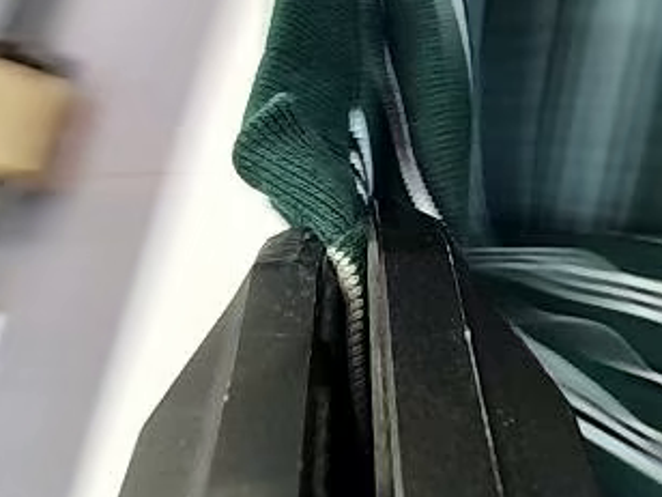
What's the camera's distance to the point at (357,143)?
8.2 centimeters
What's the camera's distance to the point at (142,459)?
6.1 centimeters
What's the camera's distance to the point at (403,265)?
7.2 centimeters
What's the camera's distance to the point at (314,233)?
7.9 centimeters
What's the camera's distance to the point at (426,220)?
7.8 centimeters
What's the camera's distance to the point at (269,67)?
8.2 centimeters
